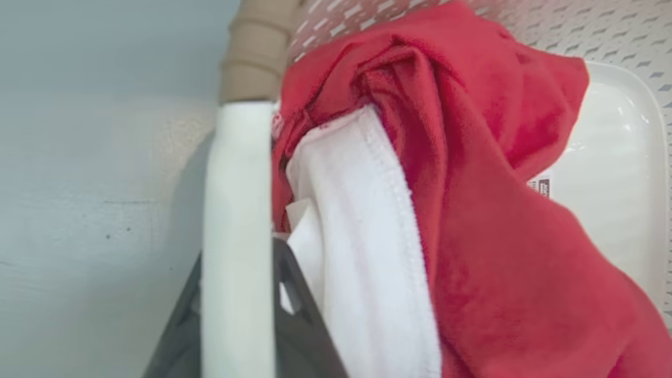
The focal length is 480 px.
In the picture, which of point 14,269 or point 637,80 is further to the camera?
point 637,80

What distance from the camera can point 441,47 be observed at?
5.57 inches

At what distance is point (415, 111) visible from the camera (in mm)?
138

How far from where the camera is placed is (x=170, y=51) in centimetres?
20.5

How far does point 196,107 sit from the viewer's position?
206 millimetres

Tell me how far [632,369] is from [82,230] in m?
0.194

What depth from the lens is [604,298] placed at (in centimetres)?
13.0

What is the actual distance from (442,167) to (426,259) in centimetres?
2.5

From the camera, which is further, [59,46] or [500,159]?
[59,46]

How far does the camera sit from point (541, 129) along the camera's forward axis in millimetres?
172

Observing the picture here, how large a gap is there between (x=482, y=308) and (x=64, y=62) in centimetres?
18.5

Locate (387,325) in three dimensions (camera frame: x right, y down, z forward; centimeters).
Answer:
(1.4, 3.6, 12.8)

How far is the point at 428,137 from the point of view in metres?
0.136

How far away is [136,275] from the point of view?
0.625ft

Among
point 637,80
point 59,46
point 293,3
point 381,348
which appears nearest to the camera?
point 293,3

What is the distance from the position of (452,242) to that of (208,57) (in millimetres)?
134

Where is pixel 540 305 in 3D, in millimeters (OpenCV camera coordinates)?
(52, 30, 132)

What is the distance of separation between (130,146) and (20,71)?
5.6cm

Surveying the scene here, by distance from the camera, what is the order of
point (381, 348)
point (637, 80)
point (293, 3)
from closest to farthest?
point (293, 3)
point (381, 348)
point (637, 80)

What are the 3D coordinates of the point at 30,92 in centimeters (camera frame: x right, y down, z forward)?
(-12.8, -4.2, 18.5)

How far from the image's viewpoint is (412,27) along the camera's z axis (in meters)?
0.145

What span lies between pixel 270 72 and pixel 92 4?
6.22 inches

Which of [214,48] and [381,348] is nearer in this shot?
[381,348]
